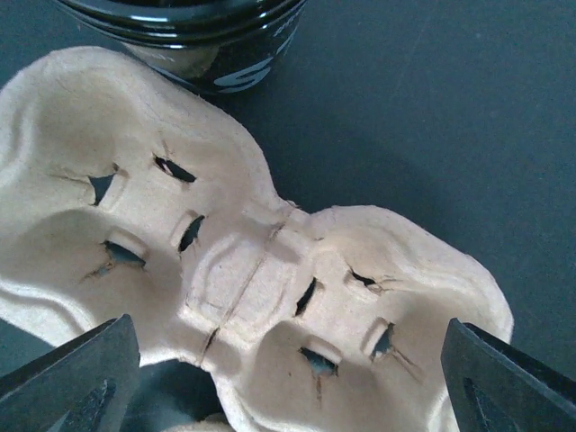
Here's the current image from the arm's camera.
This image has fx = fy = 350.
In the tool frame, what's the up-or-down component of the offset to the black cup from the tool axis (inches)? Use signs: + is up. +2.8
Operator check: the black cup left or right of TCP? left
How far must the end effector move forward until its tips are level with the black cup (inches)? 1.2
